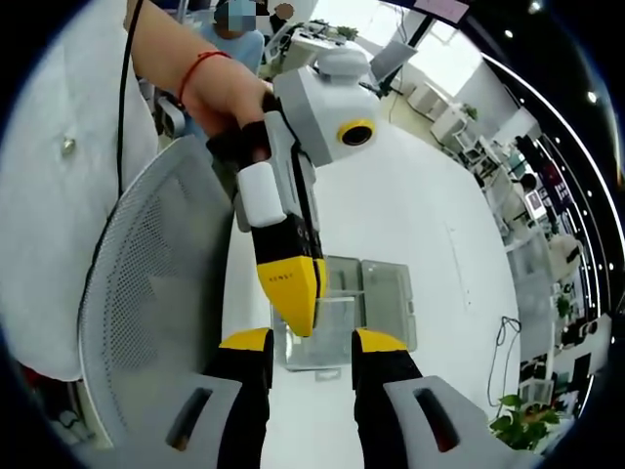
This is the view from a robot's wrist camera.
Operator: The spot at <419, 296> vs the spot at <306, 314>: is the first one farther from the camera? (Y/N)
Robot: Y
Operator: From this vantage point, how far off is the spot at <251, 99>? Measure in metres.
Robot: around 0.109 m
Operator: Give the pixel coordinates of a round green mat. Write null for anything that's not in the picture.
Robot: null
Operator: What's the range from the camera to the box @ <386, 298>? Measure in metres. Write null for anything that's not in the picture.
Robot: around 0.325 m
